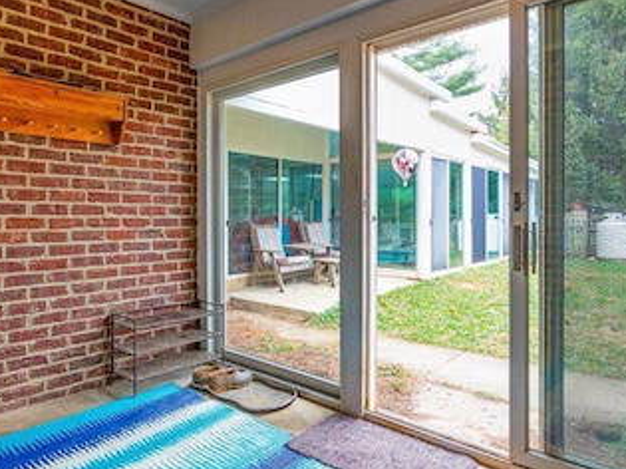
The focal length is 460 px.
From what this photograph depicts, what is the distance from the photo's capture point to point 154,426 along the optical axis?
247cm

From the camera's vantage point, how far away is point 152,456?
218 cm

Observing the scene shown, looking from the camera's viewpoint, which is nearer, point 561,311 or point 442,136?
point 561,311

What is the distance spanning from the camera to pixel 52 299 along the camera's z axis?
274cm

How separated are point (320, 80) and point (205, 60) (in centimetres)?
89

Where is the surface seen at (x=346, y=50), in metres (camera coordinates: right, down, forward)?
(0.18, -1.07, 2.60)

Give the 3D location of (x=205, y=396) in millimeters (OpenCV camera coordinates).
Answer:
(-695, 1016, 2909)

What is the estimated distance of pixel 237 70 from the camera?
126 inches

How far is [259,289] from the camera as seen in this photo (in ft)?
14.1

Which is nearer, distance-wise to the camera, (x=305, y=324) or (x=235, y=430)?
(x=235, y=430)

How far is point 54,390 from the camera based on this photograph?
278 centimetres

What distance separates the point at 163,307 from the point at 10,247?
1127 millimetres

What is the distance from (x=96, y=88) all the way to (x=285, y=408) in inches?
93.0

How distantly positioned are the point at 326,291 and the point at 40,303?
3.12 meters

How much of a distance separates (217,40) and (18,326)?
2.26 metres

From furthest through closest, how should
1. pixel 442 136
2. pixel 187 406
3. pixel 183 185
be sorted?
pixel 442 136 → pixel 183 185 → pixel 187 406

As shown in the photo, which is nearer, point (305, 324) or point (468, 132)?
point (305, 324)

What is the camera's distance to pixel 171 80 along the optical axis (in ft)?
10.9

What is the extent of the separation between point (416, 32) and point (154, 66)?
6.19 ft

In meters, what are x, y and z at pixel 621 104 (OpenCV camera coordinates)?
(1.21, -0.52, 1.86)

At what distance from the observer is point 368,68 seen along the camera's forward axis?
259 cm

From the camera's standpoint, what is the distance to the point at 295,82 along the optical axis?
3.20 metres

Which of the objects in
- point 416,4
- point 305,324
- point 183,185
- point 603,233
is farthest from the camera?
point 305,324
